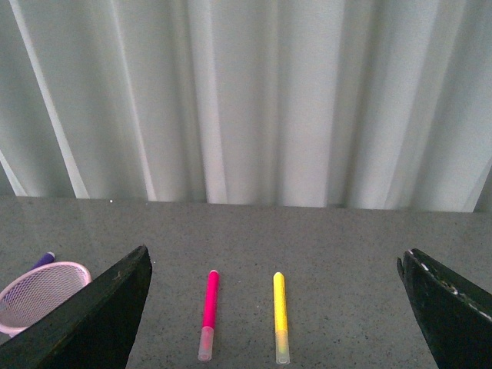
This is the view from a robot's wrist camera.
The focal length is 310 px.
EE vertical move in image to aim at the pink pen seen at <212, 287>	down
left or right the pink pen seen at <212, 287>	left
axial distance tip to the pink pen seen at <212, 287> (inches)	9.2
